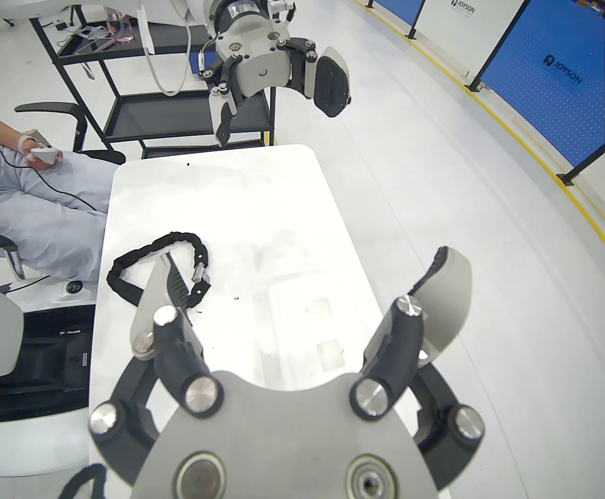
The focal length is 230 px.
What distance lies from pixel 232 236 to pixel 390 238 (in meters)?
1.026

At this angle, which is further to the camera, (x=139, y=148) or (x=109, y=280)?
(x=139, y=148)

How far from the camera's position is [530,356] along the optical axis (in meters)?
1.053

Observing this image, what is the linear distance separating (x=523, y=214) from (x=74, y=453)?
2.574 metres

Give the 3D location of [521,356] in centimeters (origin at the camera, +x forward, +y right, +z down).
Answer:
(104.8, 117.2, 59.4)

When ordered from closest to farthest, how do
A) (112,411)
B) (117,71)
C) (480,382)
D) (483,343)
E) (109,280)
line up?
(112,411)
(109,280)
(480,382)
(483,343)
(117,71)

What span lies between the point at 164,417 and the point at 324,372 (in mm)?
294

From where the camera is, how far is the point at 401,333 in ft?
0.244

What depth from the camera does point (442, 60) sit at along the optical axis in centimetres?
245.9

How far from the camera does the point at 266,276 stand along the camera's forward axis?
523 mm

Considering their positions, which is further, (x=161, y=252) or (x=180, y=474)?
(x=161, y=252)

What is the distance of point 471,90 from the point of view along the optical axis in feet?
7.235

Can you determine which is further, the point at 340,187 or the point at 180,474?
the point at 340,187

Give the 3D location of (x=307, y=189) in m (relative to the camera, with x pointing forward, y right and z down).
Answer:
(0.653, 0.037, -0.151)

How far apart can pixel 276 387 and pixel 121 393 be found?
0.416 m

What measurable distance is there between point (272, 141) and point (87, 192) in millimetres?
770

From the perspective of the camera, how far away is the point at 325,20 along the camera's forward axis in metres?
2.768

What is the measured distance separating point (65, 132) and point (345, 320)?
7.765 feet

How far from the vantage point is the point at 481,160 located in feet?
5.686

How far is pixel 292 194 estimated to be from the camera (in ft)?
2.095

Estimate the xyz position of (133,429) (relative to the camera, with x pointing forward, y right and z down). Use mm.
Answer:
(63, -49, 57)

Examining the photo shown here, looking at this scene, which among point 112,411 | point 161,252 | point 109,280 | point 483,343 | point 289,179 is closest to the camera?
point 112,411

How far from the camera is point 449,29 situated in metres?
2.243
